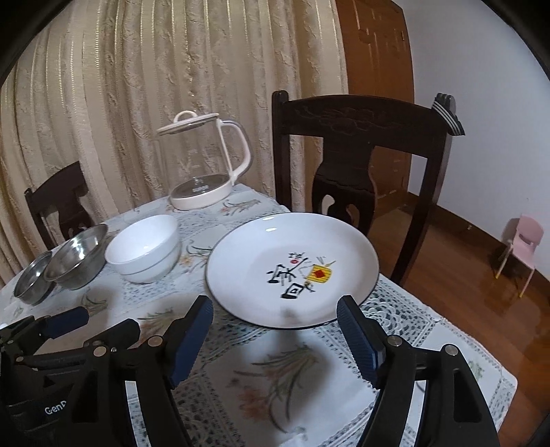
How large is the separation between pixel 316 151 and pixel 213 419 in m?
0.97

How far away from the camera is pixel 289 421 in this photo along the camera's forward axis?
0.11m

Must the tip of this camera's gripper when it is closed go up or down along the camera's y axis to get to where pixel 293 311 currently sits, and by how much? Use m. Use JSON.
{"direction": "down", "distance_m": 0.028}

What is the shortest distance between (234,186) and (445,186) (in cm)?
184.9

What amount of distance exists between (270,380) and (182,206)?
14.76 inches

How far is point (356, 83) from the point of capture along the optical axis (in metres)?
0.95

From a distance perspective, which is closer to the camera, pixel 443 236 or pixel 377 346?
pixel 377 346

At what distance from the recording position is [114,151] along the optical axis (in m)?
0.46

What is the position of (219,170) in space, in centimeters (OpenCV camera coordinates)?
(-12.0, -15.0, 41.7)

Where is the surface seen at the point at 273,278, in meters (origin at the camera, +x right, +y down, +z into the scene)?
(-0.003, 0.040, 0.227)

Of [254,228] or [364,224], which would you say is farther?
[364,224]

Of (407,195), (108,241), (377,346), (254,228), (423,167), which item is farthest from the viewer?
(407,195)

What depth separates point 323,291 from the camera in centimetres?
20.5

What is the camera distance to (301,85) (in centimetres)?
73.9

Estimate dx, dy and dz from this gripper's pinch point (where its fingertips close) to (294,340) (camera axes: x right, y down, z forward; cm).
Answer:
(1.5, 4.8, 4.0)

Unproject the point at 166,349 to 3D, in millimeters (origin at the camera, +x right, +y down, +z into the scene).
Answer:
(-43, 42, 67)

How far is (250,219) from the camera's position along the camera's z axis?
342 mm

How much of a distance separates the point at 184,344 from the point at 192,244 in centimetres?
25.2

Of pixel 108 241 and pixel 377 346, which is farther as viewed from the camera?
pixel 108 241

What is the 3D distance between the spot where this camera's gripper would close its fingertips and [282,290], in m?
0.08

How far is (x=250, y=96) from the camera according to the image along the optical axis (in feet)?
2.21

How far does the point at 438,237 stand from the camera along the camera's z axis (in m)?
1.36

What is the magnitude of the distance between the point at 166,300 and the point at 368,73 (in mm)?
1553

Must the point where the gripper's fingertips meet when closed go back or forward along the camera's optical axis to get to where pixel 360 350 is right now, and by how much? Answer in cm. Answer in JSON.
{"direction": "back", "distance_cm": 5.3}

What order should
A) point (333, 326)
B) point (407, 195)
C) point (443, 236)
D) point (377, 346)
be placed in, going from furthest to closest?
point (407, 195) > point (443, 236) > point (333, 326) > point (377, 346)

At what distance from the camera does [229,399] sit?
0.421 ft

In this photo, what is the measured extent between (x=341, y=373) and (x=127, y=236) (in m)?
0.32
